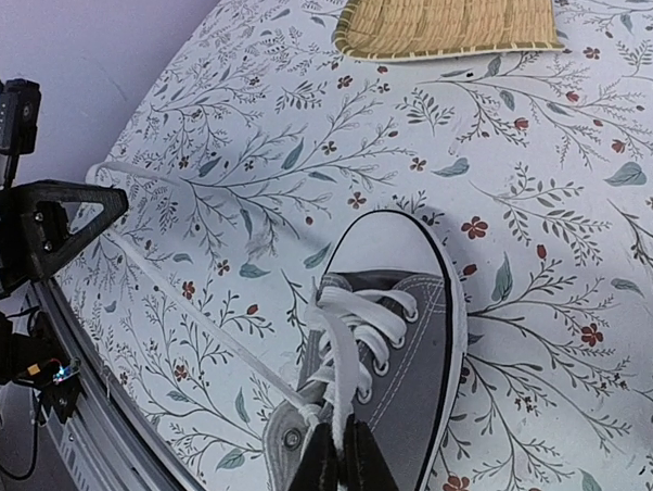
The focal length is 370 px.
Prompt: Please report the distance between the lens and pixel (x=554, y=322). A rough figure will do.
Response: roughly 19 cm

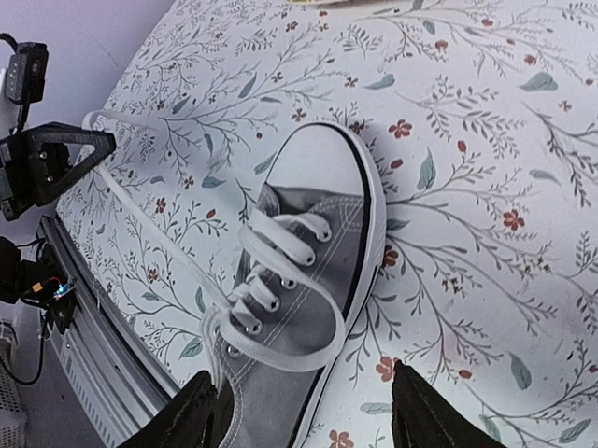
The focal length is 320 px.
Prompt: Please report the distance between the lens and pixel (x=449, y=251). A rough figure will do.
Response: roughly 18 cm

